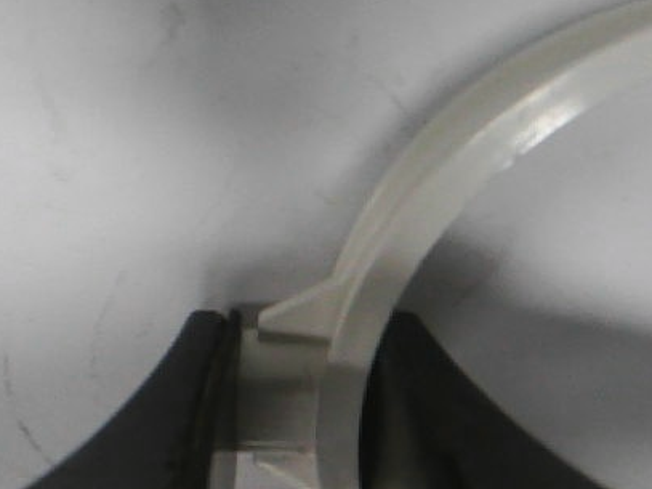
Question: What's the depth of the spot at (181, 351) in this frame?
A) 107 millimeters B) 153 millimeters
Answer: A

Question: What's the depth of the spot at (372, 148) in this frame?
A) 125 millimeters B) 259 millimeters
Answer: A

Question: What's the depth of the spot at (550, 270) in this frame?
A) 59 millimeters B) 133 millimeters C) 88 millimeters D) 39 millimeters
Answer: B

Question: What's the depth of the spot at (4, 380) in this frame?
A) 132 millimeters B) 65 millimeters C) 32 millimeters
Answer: A

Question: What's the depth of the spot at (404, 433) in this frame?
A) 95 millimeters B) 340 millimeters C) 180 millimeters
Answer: A

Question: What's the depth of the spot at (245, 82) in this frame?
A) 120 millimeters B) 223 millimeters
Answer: A

